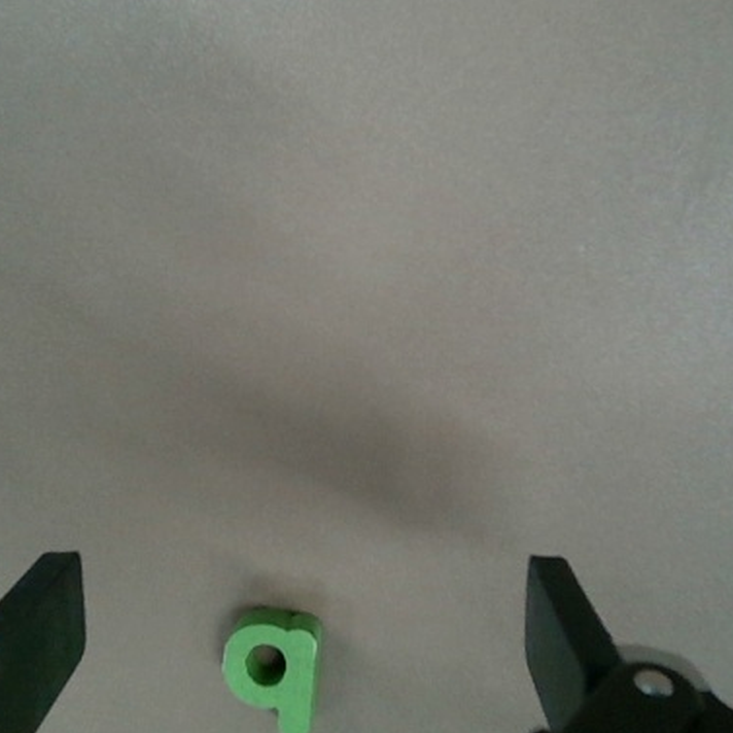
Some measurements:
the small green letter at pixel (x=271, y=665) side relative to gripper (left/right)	left
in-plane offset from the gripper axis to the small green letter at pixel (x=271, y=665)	1.1 centimeters left and 3.3 centimeters down
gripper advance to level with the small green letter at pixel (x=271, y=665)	3.0 centimeters
